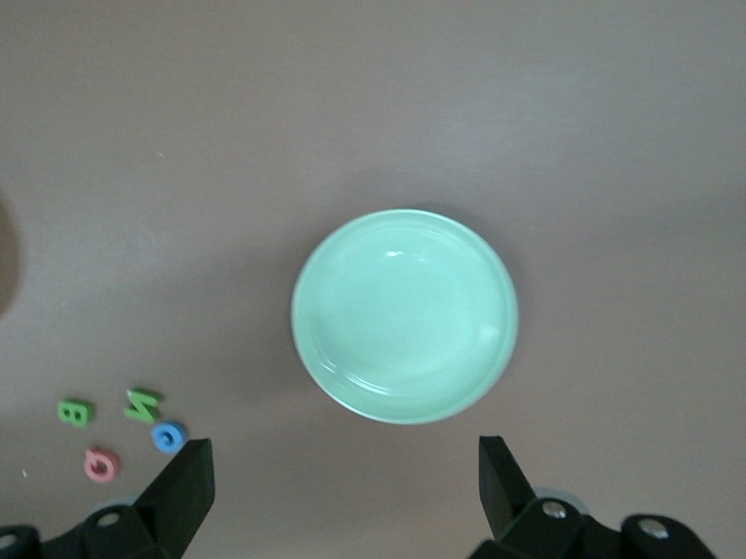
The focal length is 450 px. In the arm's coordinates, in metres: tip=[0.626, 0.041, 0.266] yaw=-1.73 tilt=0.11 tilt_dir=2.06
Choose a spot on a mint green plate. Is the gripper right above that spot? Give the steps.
Mint green plate: pixel (405, 308)
Going straight down, the gripper lands at: (384, 295)
Gap right in the picture ≈ 0.019 m
Gap up in the picture ≈ -0.012 m
Picture right, in the arm's axes = (cos(yaw), sin(yaw)) = (cos(-1.73), sin(-1.73)) = (-0.159, -0.987)
Picture up, in the arm's axes = (-sin(yaw), cos(yaw)) = (0.987, -0.159)
Move = gap right × picture right + gap up × picture up = 0.019 × (-0.159, -0.987) + (-0.012) × (0.987, -0.159) = (-0.015, -0.017) m
Goal = tip + move = (0.626, 0.041) + (-0.015, -0.017) = (0.611, 0.024) m
Distance to move = √((-0.015)² + (-0.017)²) = 0.023 m
Lined up (within 0.02 m)? 0.023 ≥ 0.02, so no
